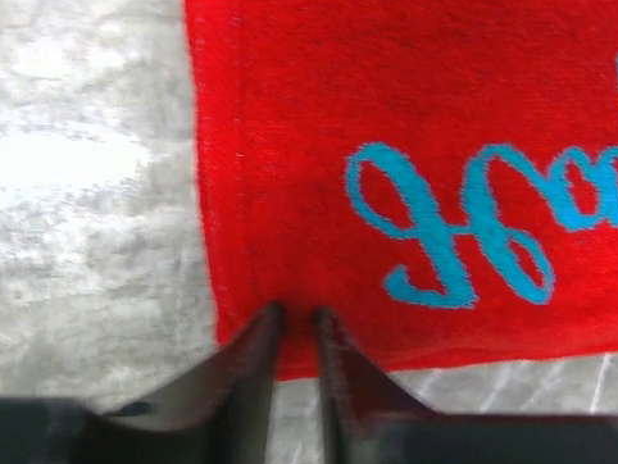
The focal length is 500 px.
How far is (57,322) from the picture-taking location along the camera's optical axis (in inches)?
5.60

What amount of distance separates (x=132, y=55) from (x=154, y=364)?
0.089 m

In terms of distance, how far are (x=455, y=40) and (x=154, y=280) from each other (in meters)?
0.102

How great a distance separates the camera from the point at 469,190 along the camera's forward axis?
5.57 inches

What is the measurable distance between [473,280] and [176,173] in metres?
0.092

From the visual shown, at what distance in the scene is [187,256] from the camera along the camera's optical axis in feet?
0.460

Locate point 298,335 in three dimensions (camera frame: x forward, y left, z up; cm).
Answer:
(15.2, 0.3, -3.2)

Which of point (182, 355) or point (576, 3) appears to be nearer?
point (576, 3)

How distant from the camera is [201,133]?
12.7cm

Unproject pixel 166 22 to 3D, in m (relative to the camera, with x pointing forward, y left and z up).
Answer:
(0.116, 0.032, 0.047)

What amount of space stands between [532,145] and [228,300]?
0.315ft

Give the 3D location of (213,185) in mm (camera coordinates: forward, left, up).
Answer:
(132, 25, 12)

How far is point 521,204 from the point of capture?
145 millimetres

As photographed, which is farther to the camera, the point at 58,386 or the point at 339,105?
the point at 58,386

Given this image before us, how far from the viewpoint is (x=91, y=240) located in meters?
0.134

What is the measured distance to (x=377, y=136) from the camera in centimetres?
13.2

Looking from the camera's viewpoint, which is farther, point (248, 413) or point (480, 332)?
point (480, 332)

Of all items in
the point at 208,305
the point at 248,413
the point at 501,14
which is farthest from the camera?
the point at 208,305

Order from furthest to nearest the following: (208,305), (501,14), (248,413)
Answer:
(208,305), (501,14), (248,413)

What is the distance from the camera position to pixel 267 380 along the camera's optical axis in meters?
0.117

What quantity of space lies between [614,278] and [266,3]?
134 millimetres

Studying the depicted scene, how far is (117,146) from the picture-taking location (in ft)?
0.411

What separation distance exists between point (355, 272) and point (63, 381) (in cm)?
9.5
